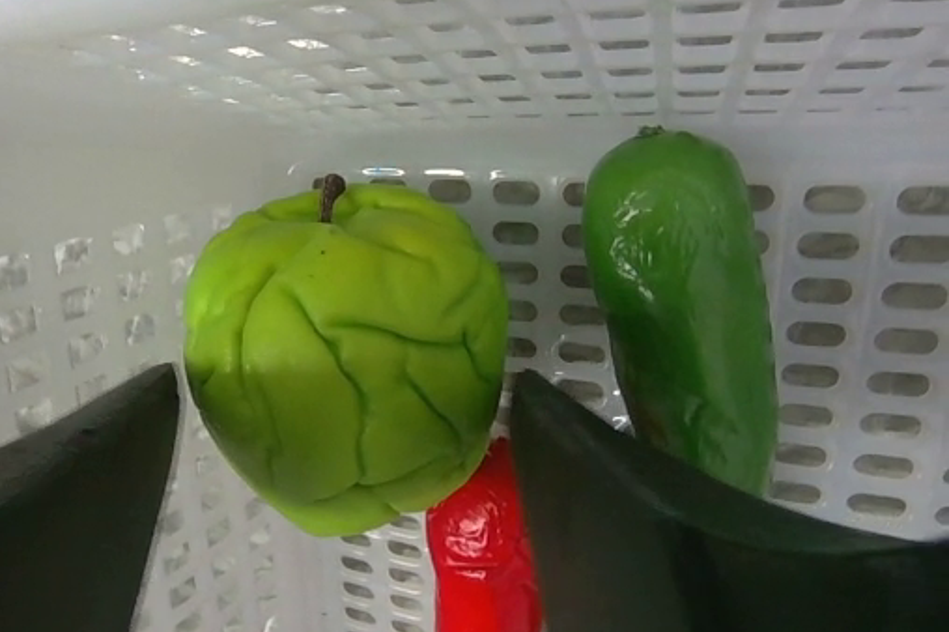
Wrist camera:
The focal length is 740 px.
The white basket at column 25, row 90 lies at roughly 114 mm from the camera.
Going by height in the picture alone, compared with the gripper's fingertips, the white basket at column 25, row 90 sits higher.
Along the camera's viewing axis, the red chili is 169 mm out.
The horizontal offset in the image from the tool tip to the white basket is 48 mm left.
